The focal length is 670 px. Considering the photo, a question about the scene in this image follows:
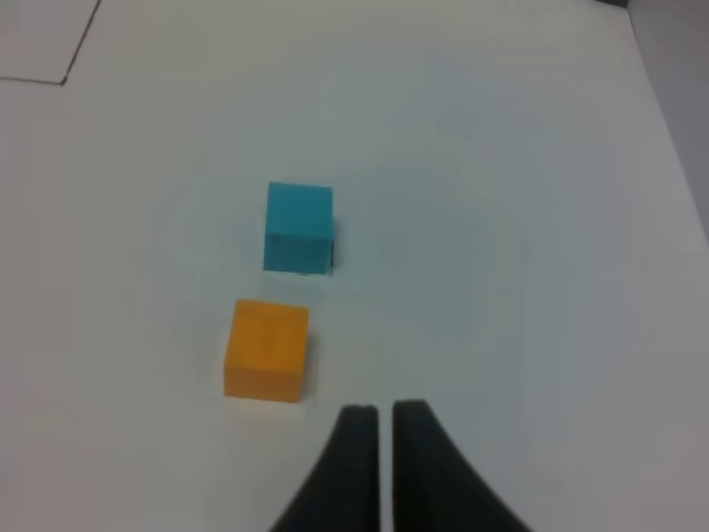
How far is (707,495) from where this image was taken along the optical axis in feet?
1.214

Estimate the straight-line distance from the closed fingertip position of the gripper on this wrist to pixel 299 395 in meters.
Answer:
0.263

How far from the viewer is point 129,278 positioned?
1.334 ft

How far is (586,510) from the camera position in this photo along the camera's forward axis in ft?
1.176

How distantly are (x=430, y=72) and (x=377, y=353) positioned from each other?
0.276 meters

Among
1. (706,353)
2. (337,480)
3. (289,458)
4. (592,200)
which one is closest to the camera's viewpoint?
(337,480)

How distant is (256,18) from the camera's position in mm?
575

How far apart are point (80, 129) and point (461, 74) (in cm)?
30.6

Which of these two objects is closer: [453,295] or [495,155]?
[453,295]

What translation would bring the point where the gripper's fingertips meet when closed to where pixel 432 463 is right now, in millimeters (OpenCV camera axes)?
(6, -4, -27)

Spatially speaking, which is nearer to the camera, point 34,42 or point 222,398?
point 222,398

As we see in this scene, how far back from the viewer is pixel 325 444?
0.362 meters

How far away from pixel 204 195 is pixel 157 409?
15.5 centimetres

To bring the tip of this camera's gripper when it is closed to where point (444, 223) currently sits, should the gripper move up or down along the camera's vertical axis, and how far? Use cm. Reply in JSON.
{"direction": "up", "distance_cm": 6.4}

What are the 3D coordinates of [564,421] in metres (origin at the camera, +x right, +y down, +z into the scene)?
(0.123, 0.087, 0.388)

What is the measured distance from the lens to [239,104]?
509 mm

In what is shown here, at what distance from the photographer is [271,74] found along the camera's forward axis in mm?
535

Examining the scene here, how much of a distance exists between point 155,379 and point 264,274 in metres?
0.094

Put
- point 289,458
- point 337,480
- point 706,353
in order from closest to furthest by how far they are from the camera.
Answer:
point 337,480 → point 289,458 → point 706,353

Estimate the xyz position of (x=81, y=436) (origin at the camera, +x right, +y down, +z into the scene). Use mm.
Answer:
(-139, 85, 347)

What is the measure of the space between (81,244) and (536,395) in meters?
0.291

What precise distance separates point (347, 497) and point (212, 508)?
0.902 ft

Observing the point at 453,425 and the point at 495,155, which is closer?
the point at 453,425

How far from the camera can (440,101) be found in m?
0.544

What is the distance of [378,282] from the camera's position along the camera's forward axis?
43.1cm

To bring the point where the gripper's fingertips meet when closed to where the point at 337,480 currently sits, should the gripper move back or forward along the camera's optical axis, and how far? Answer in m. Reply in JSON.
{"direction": "back", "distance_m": 0.031}

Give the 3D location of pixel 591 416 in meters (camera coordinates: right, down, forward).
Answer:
(0.139, 0.085, 0.392)
